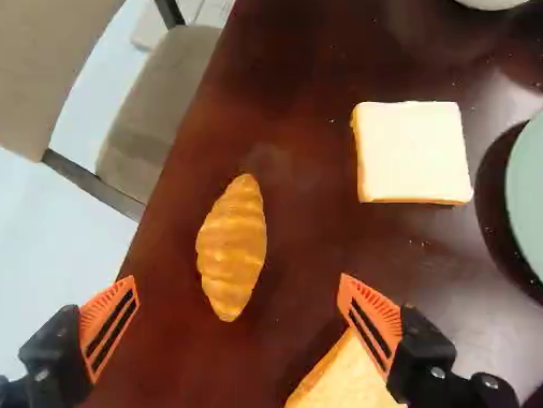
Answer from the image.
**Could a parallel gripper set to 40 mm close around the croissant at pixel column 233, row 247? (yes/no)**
no

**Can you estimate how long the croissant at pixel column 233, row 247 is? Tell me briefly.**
Approximately 135 mm.

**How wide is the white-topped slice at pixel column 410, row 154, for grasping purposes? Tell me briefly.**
Around 116 mm across.

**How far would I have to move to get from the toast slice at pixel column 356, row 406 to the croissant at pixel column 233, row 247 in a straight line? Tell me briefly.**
Looks like 185 mm.

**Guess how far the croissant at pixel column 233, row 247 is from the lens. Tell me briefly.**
It's about 228 mm away.

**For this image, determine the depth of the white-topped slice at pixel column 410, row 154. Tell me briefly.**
It's roughly 269 mm from the lens.

